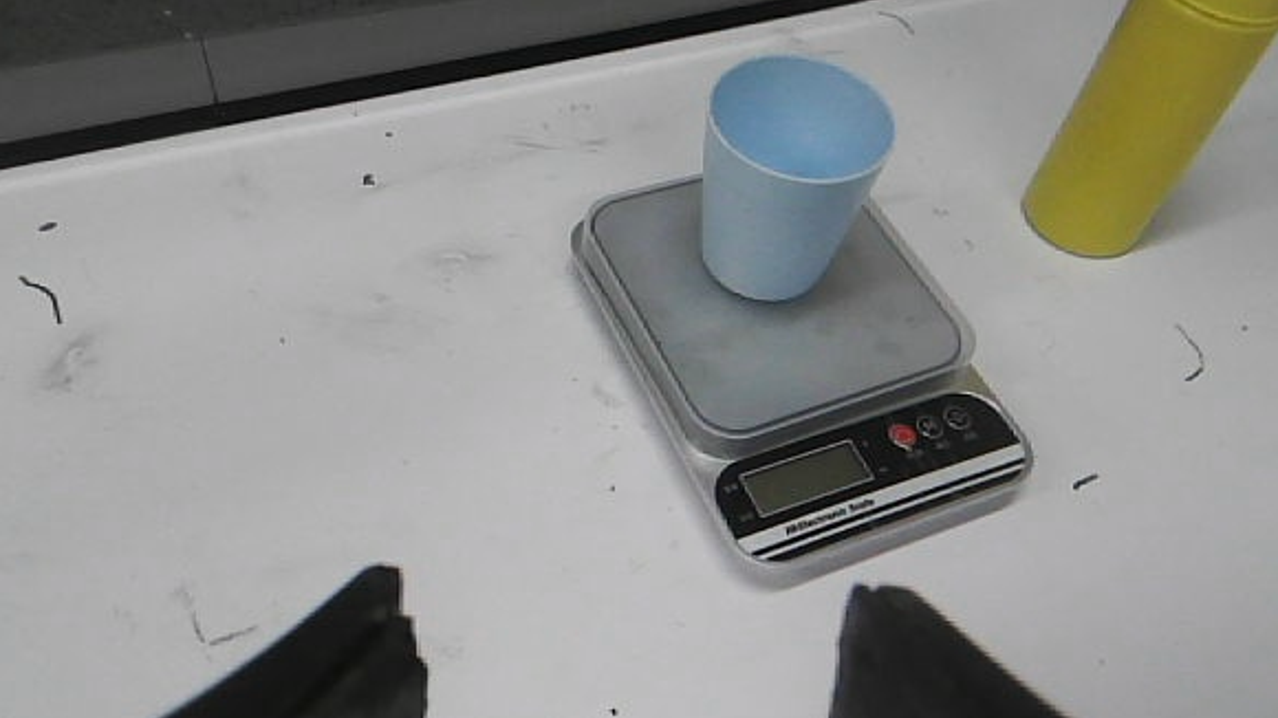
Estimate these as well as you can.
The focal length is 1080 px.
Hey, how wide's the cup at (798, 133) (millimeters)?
68

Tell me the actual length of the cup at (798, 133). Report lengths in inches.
3.9

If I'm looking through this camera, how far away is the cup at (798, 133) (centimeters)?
45.9

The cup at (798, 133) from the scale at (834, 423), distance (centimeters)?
12.4

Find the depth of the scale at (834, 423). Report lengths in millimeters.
461

